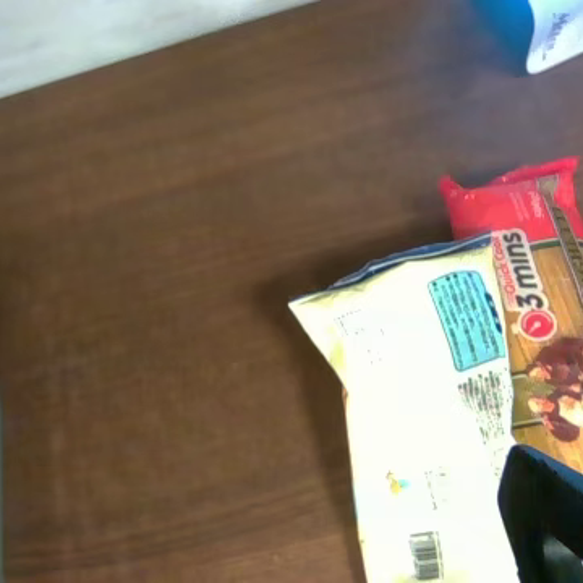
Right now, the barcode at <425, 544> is 0.260 m from the gripper tips.
